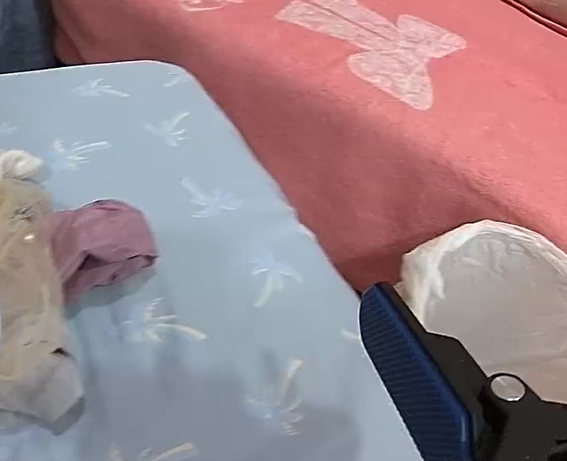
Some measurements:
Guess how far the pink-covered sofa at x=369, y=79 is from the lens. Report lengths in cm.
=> 50.1 cm.
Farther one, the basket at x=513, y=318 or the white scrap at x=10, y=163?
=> The basket.
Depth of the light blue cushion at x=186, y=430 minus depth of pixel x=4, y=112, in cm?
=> -11.8 cm.
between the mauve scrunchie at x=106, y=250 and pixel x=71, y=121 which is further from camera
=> Pixel x=71, y=121.
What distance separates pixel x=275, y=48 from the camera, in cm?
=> 50.3 cm.
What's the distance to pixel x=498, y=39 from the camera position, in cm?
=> 71.5 cm.
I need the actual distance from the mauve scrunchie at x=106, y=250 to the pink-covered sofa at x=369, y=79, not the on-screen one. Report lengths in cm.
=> 35.3 cm.
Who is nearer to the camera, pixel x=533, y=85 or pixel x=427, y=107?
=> Pixel x=427, y=107.
